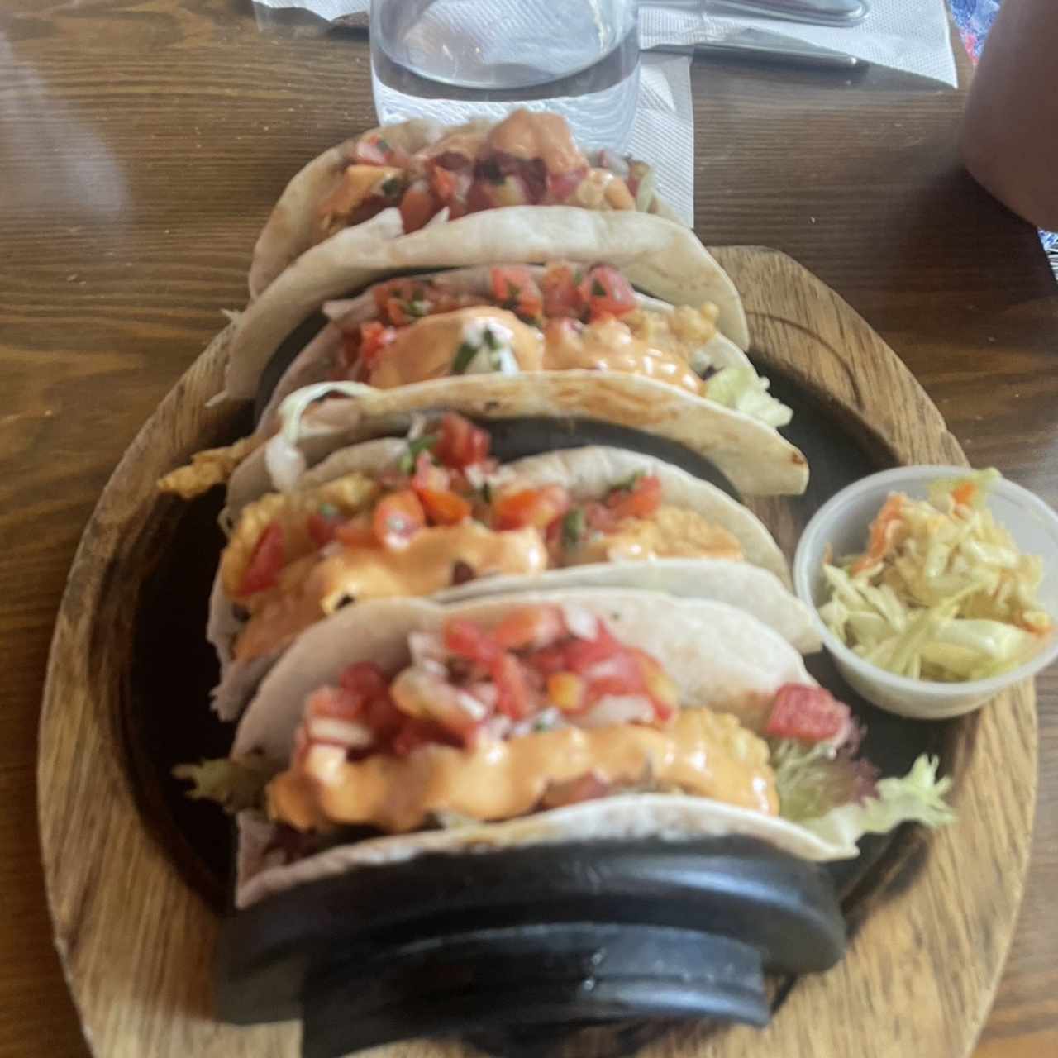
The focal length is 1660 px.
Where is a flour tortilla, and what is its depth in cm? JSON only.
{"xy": [638, 618], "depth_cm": 38.8}
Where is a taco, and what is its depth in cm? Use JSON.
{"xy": [542, 737], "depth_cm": 36.6}
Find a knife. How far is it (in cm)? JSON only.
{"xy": [766, 50], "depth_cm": 69.2}
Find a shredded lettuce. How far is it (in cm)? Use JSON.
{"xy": [888, 807], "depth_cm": 43.0}
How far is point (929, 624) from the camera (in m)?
0.472
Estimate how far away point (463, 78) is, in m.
0.652
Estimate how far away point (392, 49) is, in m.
0.645
